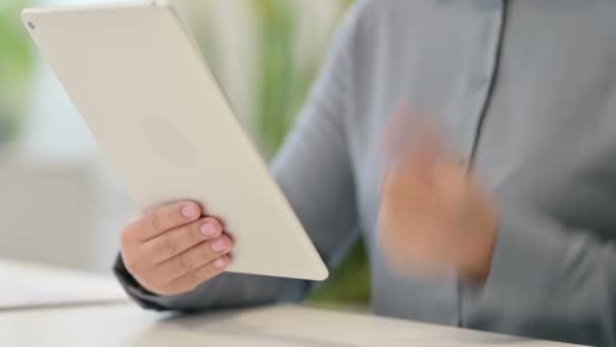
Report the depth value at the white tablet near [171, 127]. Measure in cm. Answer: That's 138.2 cm.
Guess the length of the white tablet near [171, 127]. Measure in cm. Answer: 28.4 cm or so.
